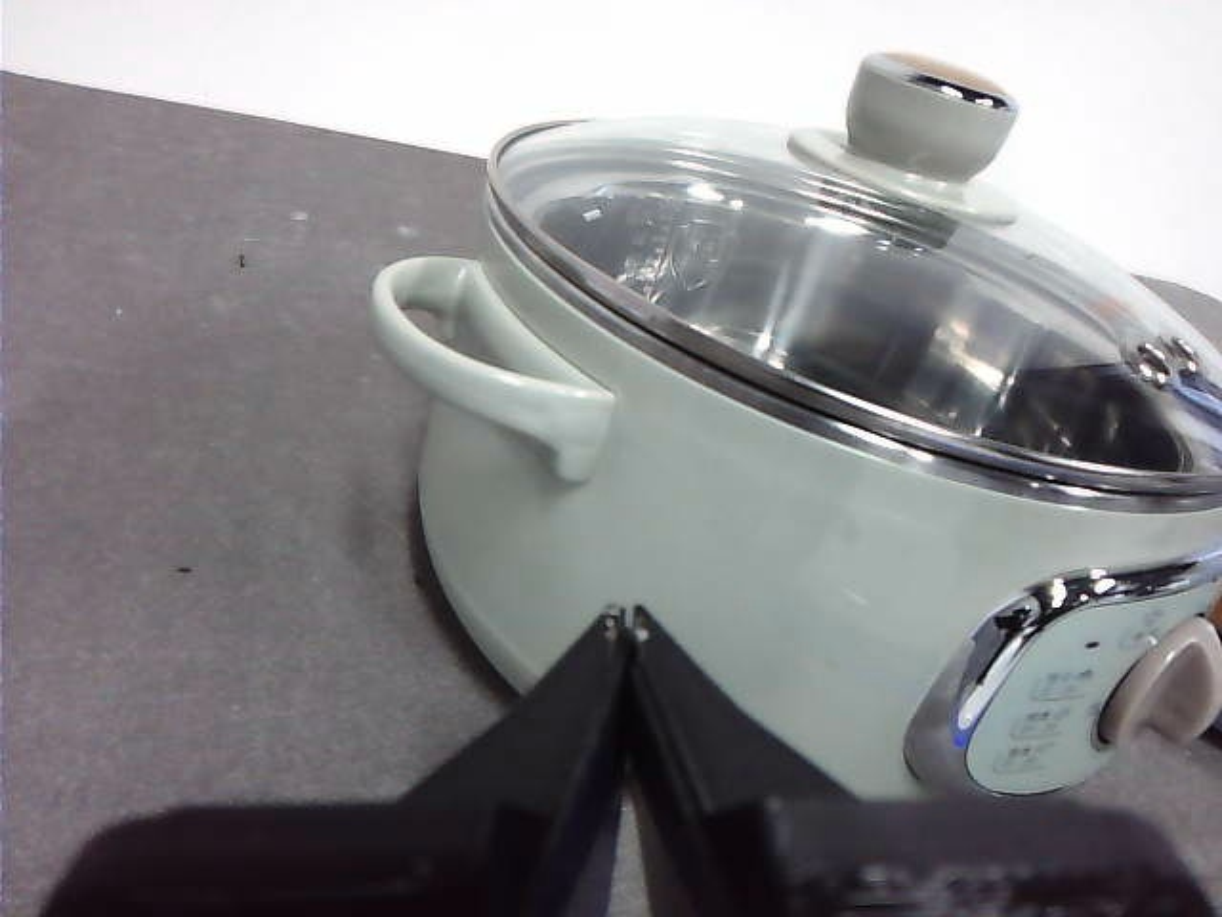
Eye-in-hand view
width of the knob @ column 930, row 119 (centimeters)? ~4 cm.
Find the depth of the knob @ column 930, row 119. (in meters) ~0.24 m.
